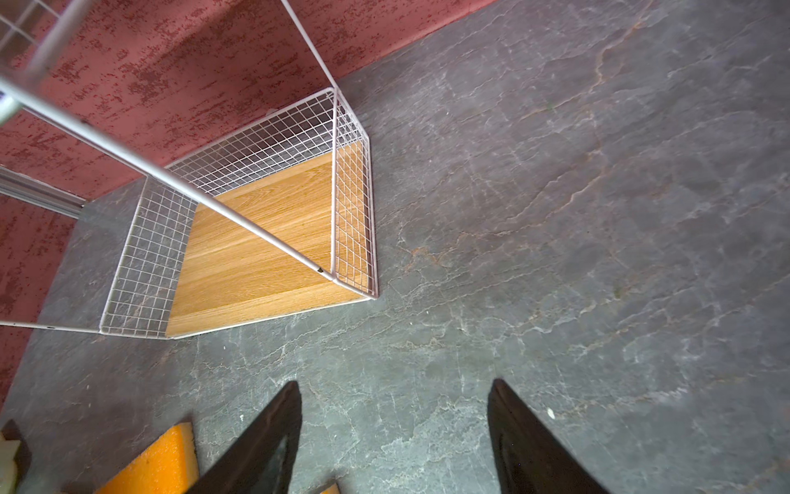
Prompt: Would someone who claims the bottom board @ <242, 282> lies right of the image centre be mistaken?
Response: yes

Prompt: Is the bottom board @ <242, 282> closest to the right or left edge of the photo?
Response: left

